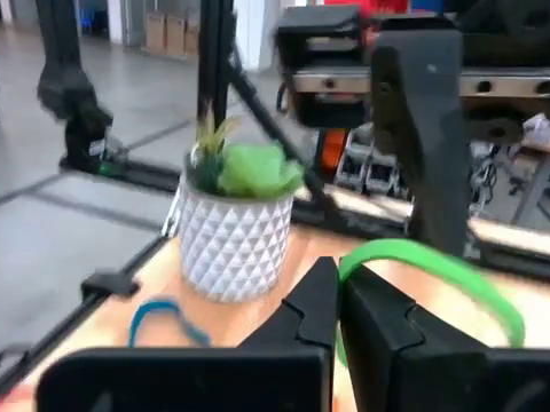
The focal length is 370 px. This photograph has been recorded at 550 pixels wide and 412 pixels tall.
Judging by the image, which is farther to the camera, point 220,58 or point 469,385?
point 220,58

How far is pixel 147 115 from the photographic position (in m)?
3.71

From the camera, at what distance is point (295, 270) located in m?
0.49

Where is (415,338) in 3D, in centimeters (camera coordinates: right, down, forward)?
(2.3, 2.2, 5.9)

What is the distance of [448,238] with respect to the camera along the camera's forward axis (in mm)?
102

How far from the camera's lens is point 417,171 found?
11.9cm

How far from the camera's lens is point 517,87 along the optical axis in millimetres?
129

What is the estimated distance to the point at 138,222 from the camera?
2.15m

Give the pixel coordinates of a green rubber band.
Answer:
(433,269)

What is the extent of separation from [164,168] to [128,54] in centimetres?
571.6

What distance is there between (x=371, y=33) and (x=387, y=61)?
0.03 meters

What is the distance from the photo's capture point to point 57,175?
2.54 m

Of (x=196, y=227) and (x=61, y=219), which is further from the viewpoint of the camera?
(x=61, y=219)

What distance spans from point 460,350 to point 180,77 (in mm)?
5704

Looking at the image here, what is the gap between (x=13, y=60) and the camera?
186.34 inches

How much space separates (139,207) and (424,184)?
2349 millimetres

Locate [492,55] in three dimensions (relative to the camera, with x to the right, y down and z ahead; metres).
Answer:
(0.079, -0.055, 0.130)

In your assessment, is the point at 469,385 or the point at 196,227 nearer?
the point at 469,385
